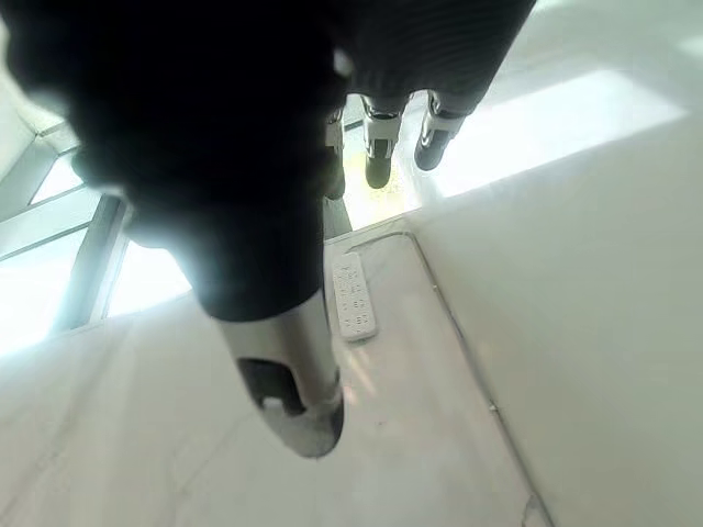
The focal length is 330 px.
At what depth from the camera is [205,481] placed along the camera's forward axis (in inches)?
22.92

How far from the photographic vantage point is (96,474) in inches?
25.32

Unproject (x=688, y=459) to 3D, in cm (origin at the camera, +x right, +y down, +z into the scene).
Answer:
(26.4, 13.9, 24.3)

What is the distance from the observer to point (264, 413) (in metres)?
0.07

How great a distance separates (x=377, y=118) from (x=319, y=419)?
0.394 feet

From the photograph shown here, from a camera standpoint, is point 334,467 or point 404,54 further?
point 334,467

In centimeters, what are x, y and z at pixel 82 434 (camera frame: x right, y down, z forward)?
(-56.4, 34.1, 71.3)

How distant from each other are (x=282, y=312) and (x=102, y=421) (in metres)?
0.89

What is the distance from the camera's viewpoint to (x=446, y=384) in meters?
0.59

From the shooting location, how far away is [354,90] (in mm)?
85

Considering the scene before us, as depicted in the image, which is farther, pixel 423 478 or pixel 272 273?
pixel 423 478

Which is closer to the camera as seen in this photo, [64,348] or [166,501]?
[166,501]

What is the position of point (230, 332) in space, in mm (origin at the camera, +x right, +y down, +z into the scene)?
(-21, 10, 62)

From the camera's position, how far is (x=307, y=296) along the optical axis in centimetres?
6.2

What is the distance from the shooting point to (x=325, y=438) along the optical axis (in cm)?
7.7

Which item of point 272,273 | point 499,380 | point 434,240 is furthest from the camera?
point 434,240

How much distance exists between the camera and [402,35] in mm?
67

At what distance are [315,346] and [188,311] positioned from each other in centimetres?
90.3

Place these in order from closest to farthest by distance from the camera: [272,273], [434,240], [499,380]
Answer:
[272,273] → [499,380] → [434,240]

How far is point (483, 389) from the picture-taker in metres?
0.57

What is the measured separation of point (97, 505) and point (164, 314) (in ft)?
1.41

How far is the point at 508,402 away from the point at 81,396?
91.9 cm

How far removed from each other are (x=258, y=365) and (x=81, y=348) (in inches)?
42.78
